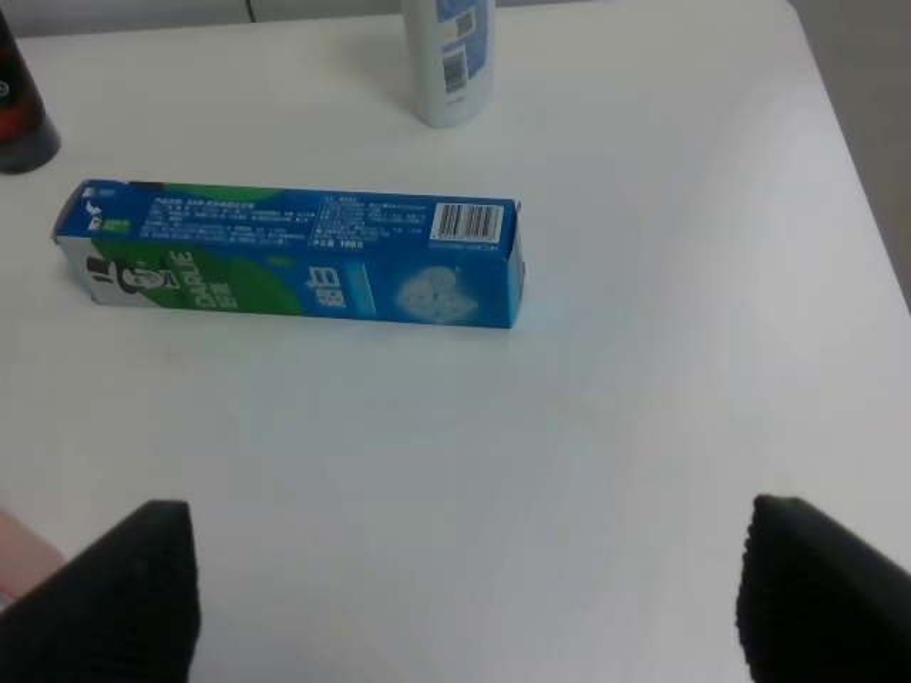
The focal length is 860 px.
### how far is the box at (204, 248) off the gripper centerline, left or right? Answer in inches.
left: 4.8

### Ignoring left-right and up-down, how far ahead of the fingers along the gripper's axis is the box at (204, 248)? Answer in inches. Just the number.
13.2

